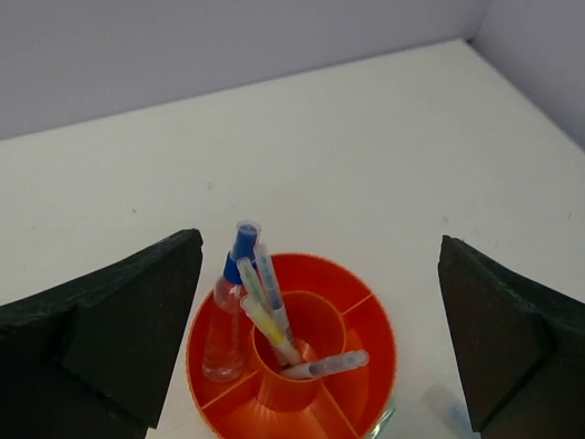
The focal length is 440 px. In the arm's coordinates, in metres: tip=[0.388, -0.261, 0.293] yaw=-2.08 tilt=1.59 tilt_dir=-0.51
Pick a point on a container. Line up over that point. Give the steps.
Container: pixel (236, 415)
Spot straight below the gripper: (263, 420)
Error right in the picture ≈ -0.021 m
Error up in the picture ≈ 0.001 m
Picture right, in the arm's axes = (cos(yaw), sin(yaw)) = (cos(-2.08), sin(-2.08)) = (-0.487, -0.873)
Picture up, in the arm's axes = (-sin(yaw), cos(yaw)) = (0.873, -0.487)
Move = error right × picture right + error up × picture up = -0.021 × (-0.487, -0.873) + 0.001 × (0.873, -0.487) = (0.011, 0.018) m
New position = tip + move = (0.388, -0.261) + (0.011, 0.018) = (0.399, -0.243) m
Distance to move = √(0.011² + 0.018²) = 0.021 m
Lined up to begin with (within 0.02 m)? 0.021 ≥ 0.02, so no
